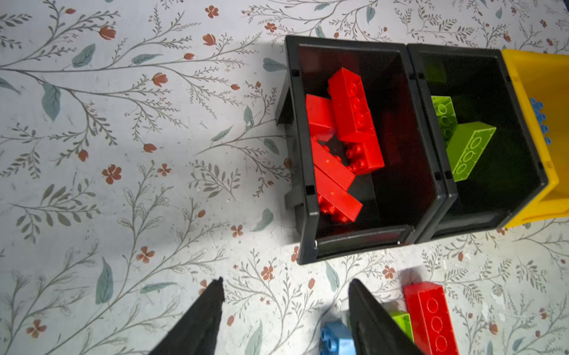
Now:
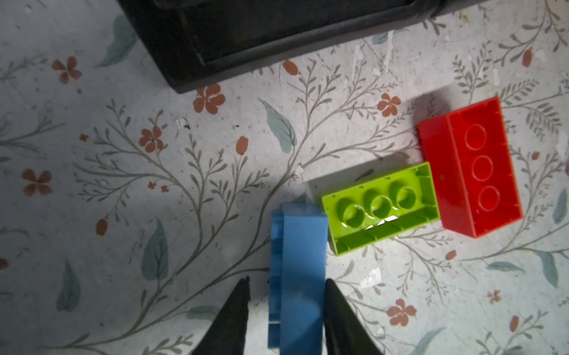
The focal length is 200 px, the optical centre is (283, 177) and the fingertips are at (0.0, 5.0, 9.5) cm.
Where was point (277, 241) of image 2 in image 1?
[333, 353]
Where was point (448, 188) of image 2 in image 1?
[419, 332]
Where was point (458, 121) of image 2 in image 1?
[423, 295]
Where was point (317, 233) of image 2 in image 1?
[353, 351]
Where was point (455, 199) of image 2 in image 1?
[423, 338]
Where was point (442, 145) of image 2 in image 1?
[415, 306]
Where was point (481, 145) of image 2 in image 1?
[435, 310]
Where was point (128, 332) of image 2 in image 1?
out of view
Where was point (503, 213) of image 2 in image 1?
[450, 354]
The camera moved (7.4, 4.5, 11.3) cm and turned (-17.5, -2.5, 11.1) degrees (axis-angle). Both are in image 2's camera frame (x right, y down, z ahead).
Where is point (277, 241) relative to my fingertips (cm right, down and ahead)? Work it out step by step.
In image 1: (333, 353)
Lens distortion: small
Corrected for the turn = (333, 353) rotated by (17.5, 2.5, -11.1) degrees = (355, 256)
Parallax in x = 355 - 277 = 78 px
Pixels from centre = 355 - 283 = 72 px
Depth = (focal length · move right - pixels from centre · move ahead) / parallax = (200 · 7.4 - 72 · 11.3) / 78 = (1480 - 813.6) / 78 = 666.4 / 78 = 8.5 cm
Right of the camera = (x - centre x) · depth / focal length = (277 - 283) · 8.5 / 200 = -0.3 cm
Down from the camera = (y - centre y) · depth / focal length = (241 - 177) · 8.5 / 200 = 2.7 cm
Offset = (right, down, depth) - fingertips = (-0.3, 2.7, 8.5) - (0.0, 5.0, 9.5) = (-0.3, -2.3, -1.0) cm
If I closed now, would that point be between the fingertips? no
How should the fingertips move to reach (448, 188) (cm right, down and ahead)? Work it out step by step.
In image 1: (419, 332)
Lens distortion: small, but non-square pixels can throw off triangulation
Estimated depth ≈ 10.9 cm
Right of the camera = (x - centre x) · depth / focal length = (448 - 283) · 10.9 / 200 = 9.0 cm
Down from the camera = (y - centre y) · depth / focal length = (188 - 177) · 10.9 / 200 = 0.6 cm
Offset = (right, down, depth) - fingertips = (9.0, 0.6, 10.9) - (0.0, 5.0, 9.5) = (9.0, -4.4, 1.4) cm
If I closed now, would that point be between the fingertips? no
